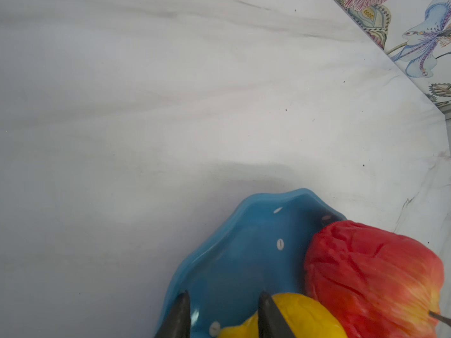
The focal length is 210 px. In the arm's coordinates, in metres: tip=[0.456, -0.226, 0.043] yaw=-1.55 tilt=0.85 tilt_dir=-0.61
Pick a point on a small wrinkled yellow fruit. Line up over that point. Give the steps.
Small wrinkled yellow fruit: pixel (318, 330)
Spot straight below the gripper: (202, 292)
Offset right in the image ≈ 0.030 m
Offset up in the image ≈ -0.008 m
Image right, in the arm's axes = (cos(yaw), sin(yaw)) = (cos(-1.55), sin(-1.55)) = (0.021, -1.000)
Image up, in the arm's axes = (-sin(yaw), cos(yaw)) = (1.000, 0.021)
Move = offset right * image right + offset up * image up = 0.030 * (0.021, -1.000) + (-0.008) * (1.000, 0.021) = (-0.007, -0.030) m
New position = tip + move = (0.456, -0.226) + (-0.007, -0.030) = (0.449, -0.256) m
Length of the move = sqrt((-0.007)^2 + (-0.030)^2) = 0.031 m
Lined up before moving (within 0.02 m)? 0.031 >= 0.02, so no
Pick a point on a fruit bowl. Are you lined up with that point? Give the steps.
Fruit bowl: pixel (250, 259)
Spot straight below the gripper: (202, 292)
Offset right in the image ≈ 0.032 m
Offset up in the image ≈ 0.013 m
Image right, in the arm's axes = (cos(yaw), sin(yaw)) = (cos(-1.55), sin(-1.55)) = (0.021, -1.000)
Image up, in the arm's axes = (-sin(yaw), cos(yaw)) = (1.000, 0.021)
Move = offset right * image right + offset up * image up = 0.032 * (0.021, -1.000) + 0.013 * (1.000, 0.021) = (0.014, -0.032) m
New position = tip + move = (0.456, -0.226) + (0.014, -0.032) = (0.470, -0.258) m
Length of the move = sqrt(0.014^2 + (-0.032)^2) = 0.035 m
Lined up (within 0.02 m)? 0.035 >= 0.02, so no
